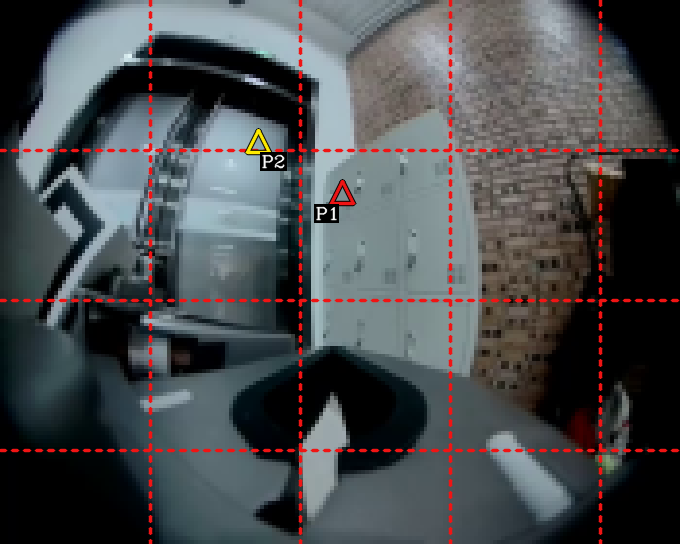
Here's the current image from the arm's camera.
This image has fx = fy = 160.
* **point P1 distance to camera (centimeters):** 102
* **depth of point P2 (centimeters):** 105
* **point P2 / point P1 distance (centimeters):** 89
